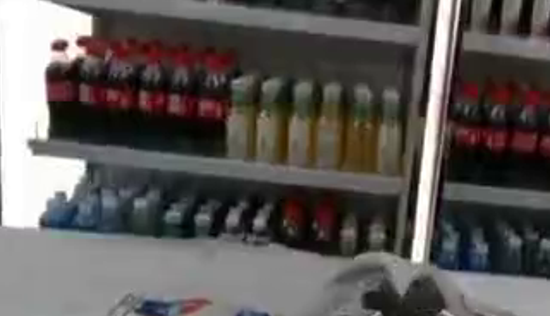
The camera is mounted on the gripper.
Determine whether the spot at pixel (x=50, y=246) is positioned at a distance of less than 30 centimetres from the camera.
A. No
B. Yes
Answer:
A.
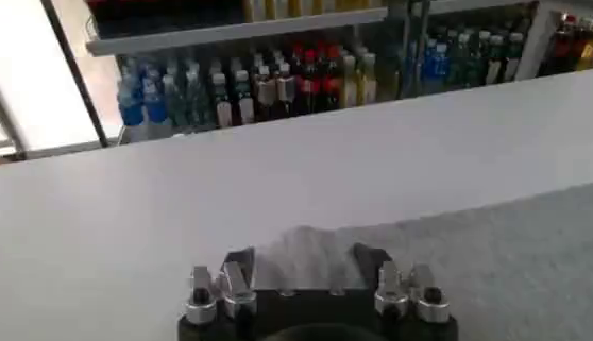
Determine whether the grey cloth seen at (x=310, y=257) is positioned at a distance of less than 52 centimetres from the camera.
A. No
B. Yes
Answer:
B.
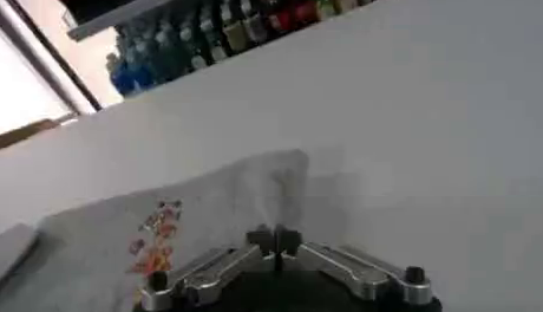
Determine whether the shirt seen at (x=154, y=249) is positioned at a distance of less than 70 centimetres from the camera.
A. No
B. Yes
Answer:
B.
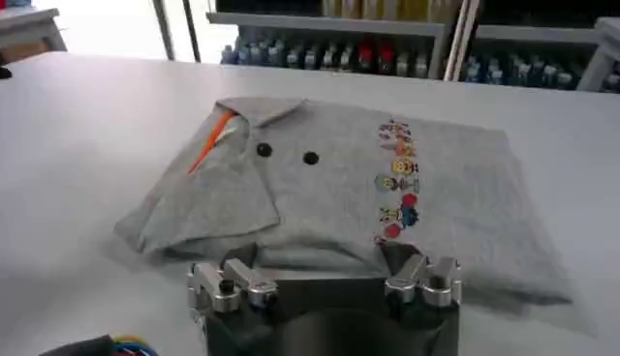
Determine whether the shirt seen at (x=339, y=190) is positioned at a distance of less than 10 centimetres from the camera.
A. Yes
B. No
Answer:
B.
